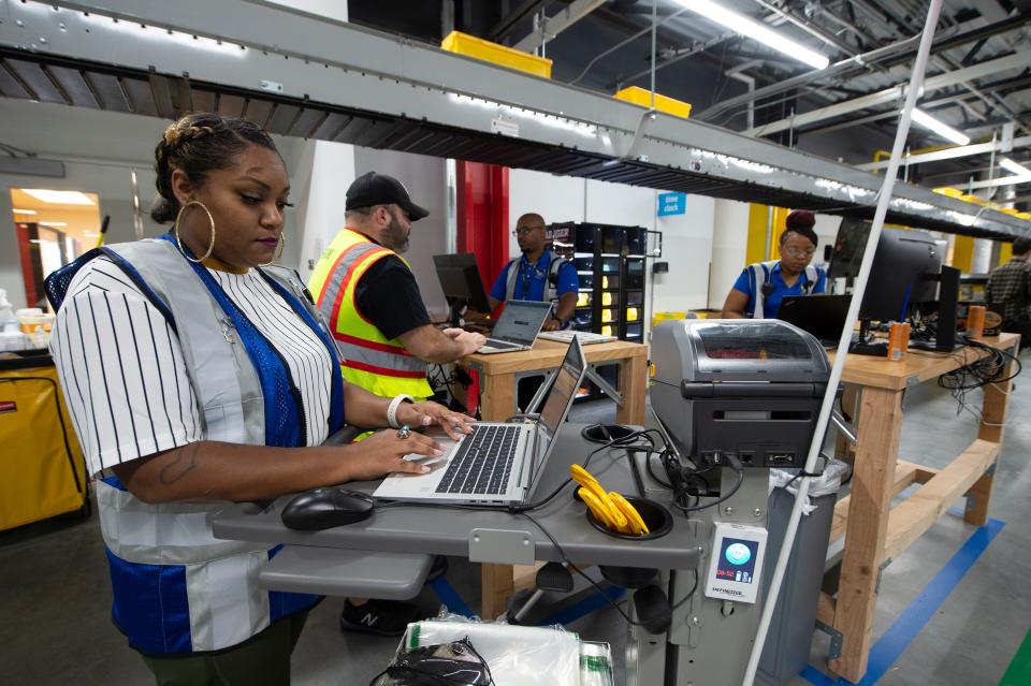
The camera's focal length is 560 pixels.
(1) The computer monitor seen at (901, 275) closer than point (223, 31)? (Y/N)
Solution: N
(2) The man wearing black cap seen at (382, 330) closer than the silver laptop seen at (495, 453)? (Y/N)
Solution: N
(3) Point (870, 469) closer than point (156, 32)? (Y/N)
Solution: N
(4) So how far away from us is point (228, 481) in this picture? Roughly is fine.
Solution: about 85 cm
(5) Distance between the computer monitor seen at (901, 275) and the silver laptop seen at (495, 453) please
Roughly is fine.
Solution: about 166 cm
